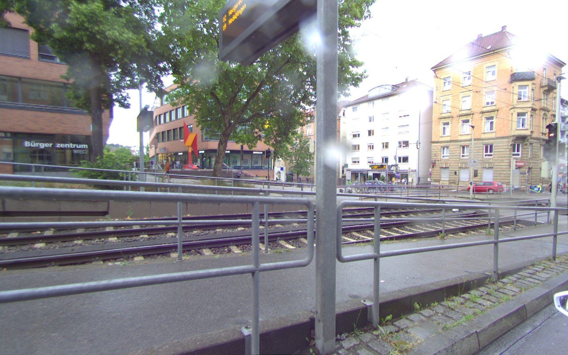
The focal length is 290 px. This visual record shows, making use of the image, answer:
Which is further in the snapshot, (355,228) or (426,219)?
(426,219)

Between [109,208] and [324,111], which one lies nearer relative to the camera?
[324,111]

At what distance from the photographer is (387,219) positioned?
439 inches

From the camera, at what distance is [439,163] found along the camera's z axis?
4882 cm

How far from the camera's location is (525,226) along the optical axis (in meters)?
9.57

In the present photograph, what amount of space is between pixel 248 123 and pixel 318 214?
1514cm

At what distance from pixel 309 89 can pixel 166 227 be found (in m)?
6.70

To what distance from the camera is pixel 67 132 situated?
72.9 feet

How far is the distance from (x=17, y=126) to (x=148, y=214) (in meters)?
18.6

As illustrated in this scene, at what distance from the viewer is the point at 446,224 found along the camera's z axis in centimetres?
1085

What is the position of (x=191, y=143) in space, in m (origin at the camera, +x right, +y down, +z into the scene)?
(-11.86, -4.33, 36.36)

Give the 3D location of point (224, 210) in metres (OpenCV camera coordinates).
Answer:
(-2.38, 1.14, 11.27)

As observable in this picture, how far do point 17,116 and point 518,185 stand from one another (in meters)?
55.6

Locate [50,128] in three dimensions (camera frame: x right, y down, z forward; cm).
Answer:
(-1748, -362, 2156)

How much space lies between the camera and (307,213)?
1205 cm

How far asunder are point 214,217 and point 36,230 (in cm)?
460

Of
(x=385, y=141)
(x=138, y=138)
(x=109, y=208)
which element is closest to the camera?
(x=109, y=208)

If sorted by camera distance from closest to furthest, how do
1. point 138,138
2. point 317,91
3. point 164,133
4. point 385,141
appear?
point 317,91 → point 138,138 → point 164,133 → point 385,141

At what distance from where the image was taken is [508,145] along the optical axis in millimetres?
40920

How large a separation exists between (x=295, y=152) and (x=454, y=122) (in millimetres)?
25851

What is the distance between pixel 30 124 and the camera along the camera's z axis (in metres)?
21.0

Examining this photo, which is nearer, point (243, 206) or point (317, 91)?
point (317, 91)

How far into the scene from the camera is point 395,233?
7981 mm
